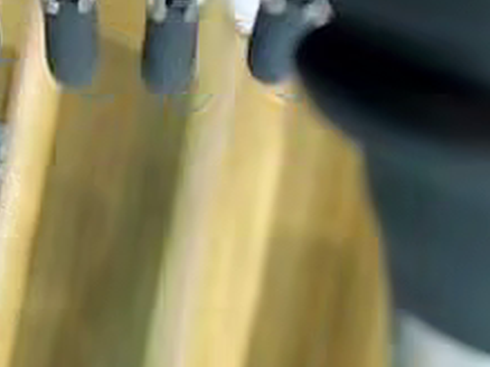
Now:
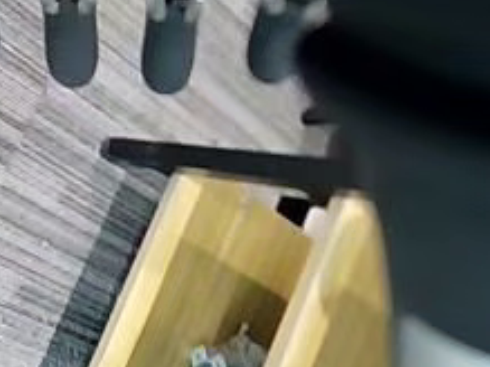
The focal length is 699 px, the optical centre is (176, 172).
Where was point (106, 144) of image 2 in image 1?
out of view
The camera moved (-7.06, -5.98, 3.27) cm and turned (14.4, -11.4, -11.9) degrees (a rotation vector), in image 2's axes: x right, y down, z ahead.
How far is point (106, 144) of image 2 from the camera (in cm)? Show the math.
Match in image 1: out of view, so can't triangulate
Estimated depth ≈ 75.4 cm
